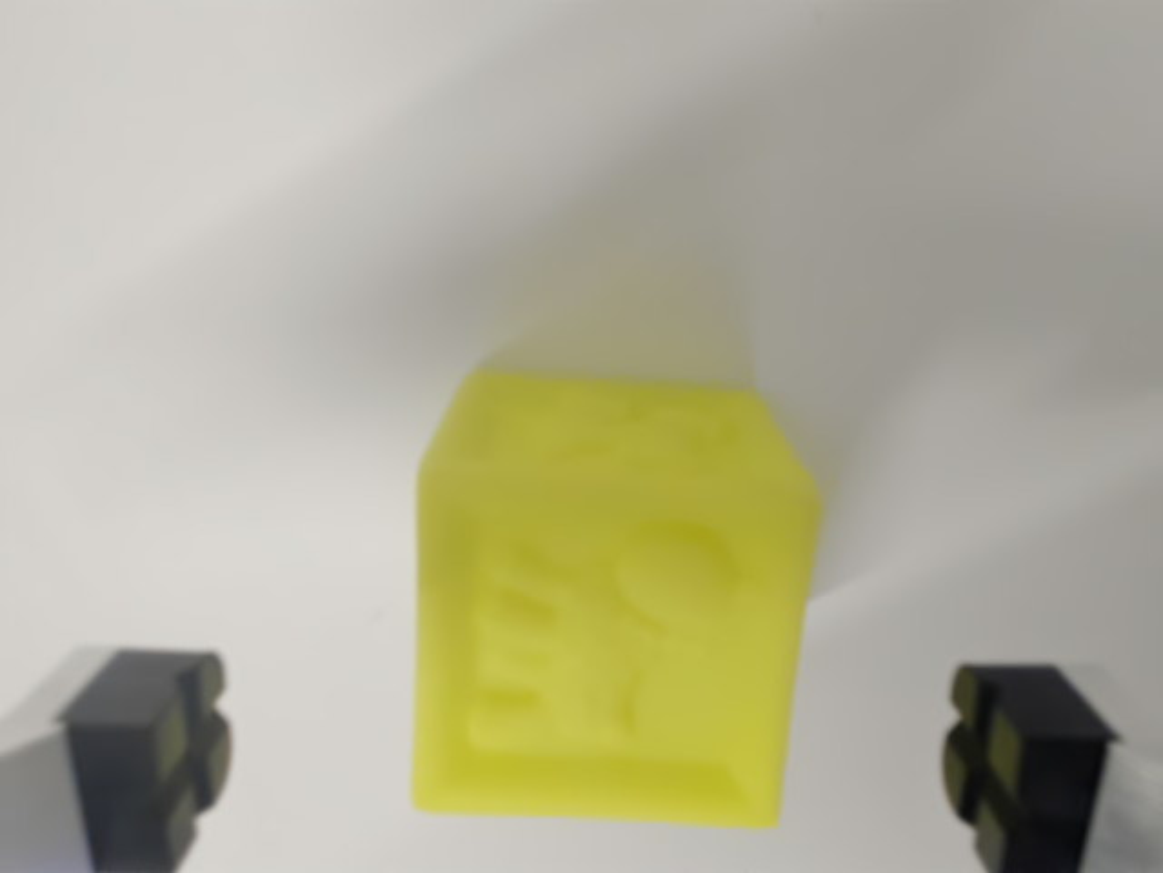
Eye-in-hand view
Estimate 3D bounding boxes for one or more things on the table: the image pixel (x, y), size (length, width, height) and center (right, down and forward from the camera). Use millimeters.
yellow cube: [615, 577]; [55, 53, 54]; [4, 22, 150] mm

